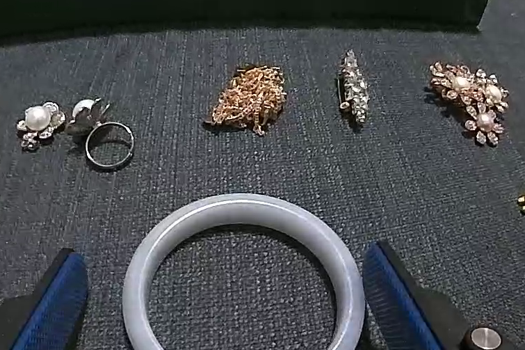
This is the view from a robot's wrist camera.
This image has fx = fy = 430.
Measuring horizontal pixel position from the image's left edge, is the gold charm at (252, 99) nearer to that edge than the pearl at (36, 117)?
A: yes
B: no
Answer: B
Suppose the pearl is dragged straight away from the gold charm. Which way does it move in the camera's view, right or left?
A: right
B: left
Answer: B
